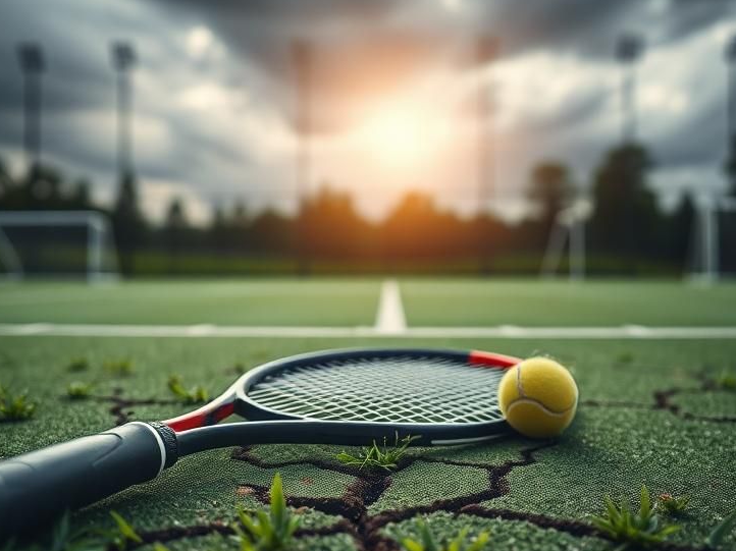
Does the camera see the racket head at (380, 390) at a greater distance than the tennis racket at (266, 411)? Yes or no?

yes

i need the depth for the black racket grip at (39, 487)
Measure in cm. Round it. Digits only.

38

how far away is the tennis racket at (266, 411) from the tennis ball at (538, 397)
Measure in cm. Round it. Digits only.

21

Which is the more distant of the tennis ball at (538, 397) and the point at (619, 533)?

tennis ball at (538, 397)

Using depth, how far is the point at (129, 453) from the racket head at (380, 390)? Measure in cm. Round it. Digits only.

25

